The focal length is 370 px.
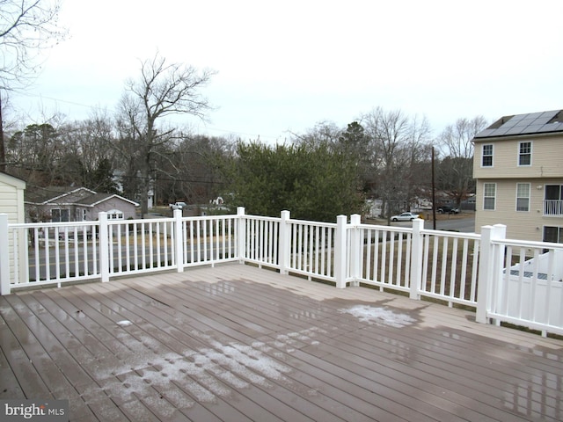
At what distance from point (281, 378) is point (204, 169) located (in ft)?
81.8

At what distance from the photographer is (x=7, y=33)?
7.14 metres

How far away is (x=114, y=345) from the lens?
2.76 m

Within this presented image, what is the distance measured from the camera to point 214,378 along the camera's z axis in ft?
7.51

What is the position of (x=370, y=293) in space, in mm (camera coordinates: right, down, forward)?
(1056, 973, 4375)

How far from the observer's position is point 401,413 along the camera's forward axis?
193 cm

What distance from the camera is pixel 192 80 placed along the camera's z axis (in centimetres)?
2528

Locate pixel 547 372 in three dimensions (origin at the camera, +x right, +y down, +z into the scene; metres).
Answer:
(1.75, 1.06, 2.44)

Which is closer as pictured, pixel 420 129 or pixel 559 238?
pixel 559 238

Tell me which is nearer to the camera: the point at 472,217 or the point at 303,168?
the point at 303,168

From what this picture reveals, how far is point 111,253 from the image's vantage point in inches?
189

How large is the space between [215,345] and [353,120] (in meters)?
32.6

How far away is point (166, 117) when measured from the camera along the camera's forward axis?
85.9 feet

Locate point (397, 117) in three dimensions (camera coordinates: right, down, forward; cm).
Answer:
(992, -803, 3172)

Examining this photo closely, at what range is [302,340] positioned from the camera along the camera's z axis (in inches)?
115

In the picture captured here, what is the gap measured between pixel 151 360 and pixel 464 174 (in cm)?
4377

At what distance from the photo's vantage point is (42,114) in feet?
36.8

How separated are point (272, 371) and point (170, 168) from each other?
26613 mm

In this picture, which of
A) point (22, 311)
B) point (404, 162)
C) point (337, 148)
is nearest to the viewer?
point (22, 311)

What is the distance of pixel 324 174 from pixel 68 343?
29.5ft

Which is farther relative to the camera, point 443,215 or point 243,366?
point 443,215

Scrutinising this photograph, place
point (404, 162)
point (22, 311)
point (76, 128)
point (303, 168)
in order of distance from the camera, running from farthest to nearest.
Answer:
point (404, 162), point (76, 128), point (303, 168), point (22, 311)

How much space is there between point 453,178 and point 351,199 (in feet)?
113
